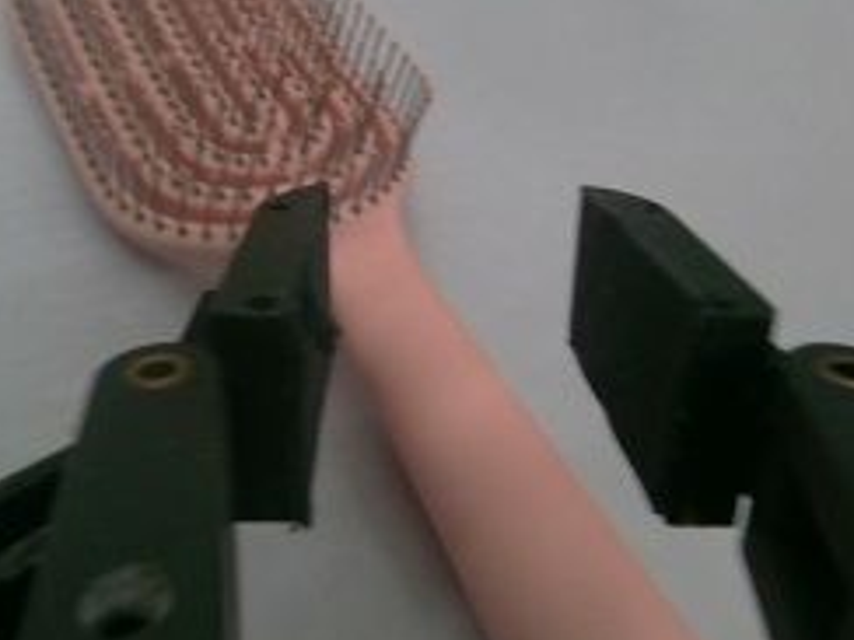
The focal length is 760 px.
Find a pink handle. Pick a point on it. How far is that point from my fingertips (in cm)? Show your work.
Where the fingertips would meet: at (446, 251), depth: about 11.2 cm
Pink handle: at (460, 410), depth: about 14.0 cm
Forward = object depth - fingertip depth = 14.0 - 11.2 = 2.8 cm
Right of the fingertips: about 0.5 cm
Down from the fingertips: about 3.0 cm
Total distance = sqrt(forward^2 + right^2 + down^2) = sqrt(2.8^2 + 0.5^2 + 3.0^2) = 4.1 cm
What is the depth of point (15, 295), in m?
0.149
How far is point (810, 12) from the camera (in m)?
0.267
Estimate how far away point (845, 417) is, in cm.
6.3
